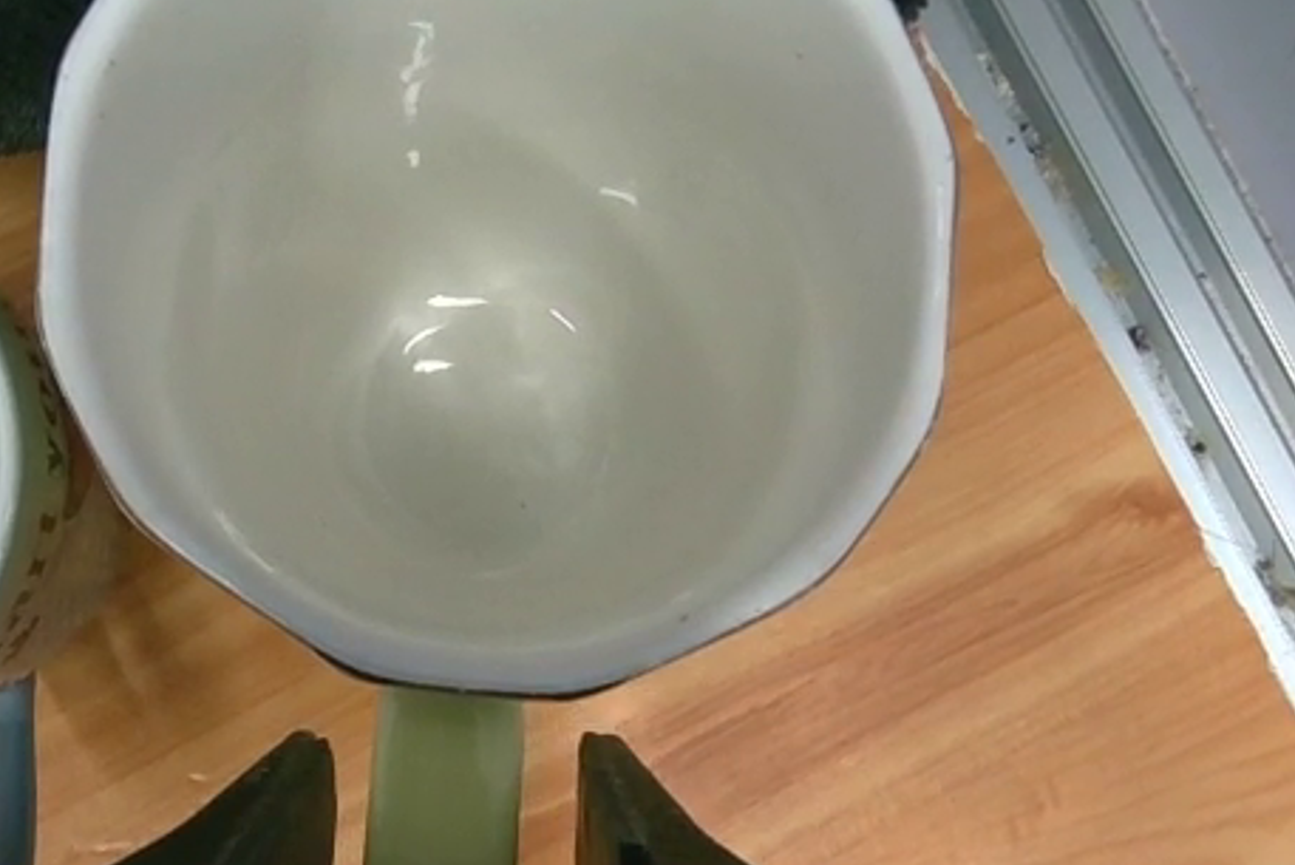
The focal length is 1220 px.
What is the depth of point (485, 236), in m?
0.138
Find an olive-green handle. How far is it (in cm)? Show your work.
Position in the image: (440, 826)
Edge pixels: (367, 850), (514, 861)
Span in pixels = √((514 - 367)² + (861 - 850)²) = 147 px
Physical span ≈ 1.5 cm
Distance = focal length · physical span / span in pixels = 1220 · 1.5 / 147 = 12.4 cm
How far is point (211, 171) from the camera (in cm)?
11.8
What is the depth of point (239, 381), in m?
0.126
